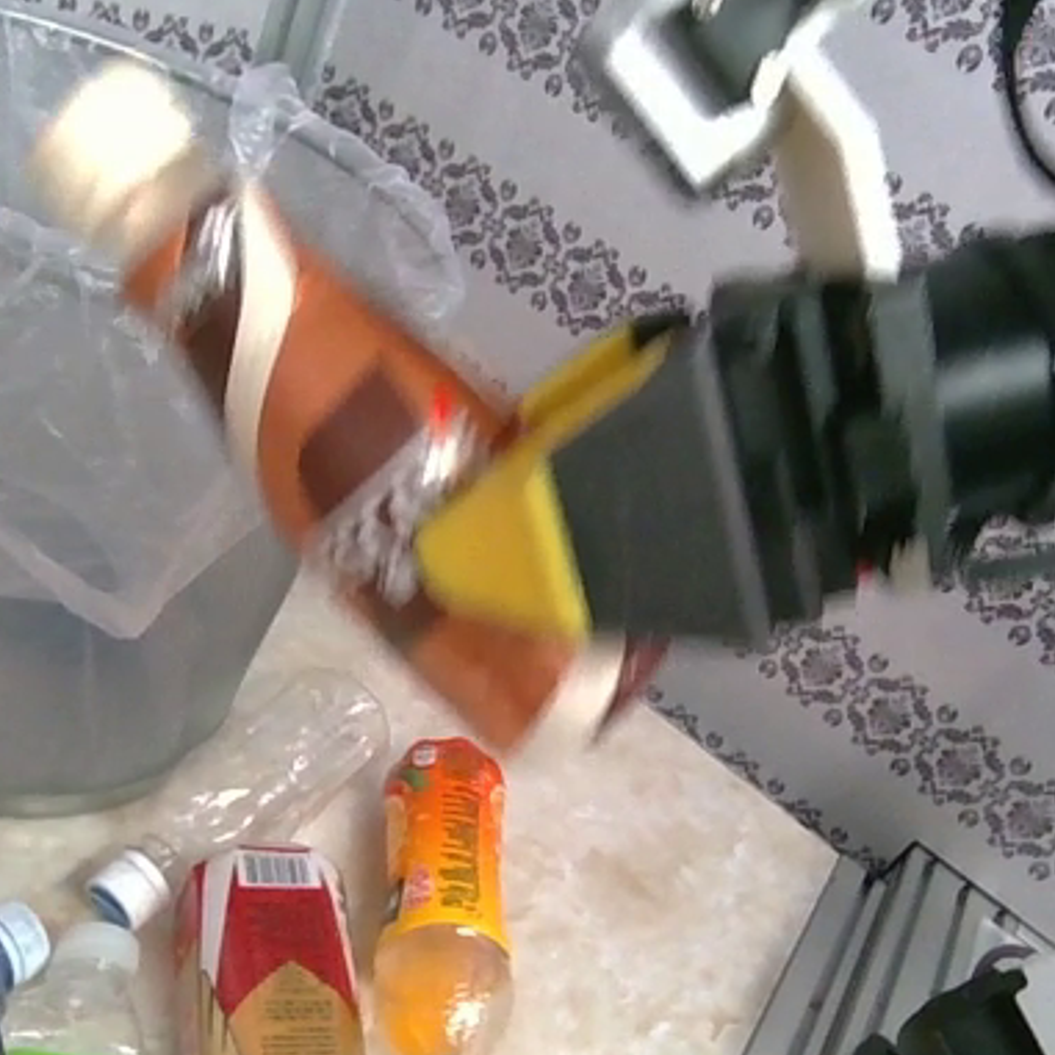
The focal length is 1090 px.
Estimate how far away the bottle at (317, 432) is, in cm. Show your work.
True size ≈ 4.4 cm
Endpoints: (262, 489), (414, 336)
Size in the image = sqrt((414 - 262)^2 + (489 - 336)^2) = 216 px
Distance from the camera = focal length * true size / size in the image = 1090 * 4.4 / 216 = 22.2 cm
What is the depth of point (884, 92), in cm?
66.0
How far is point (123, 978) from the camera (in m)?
0.418
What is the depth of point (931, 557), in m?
0.204
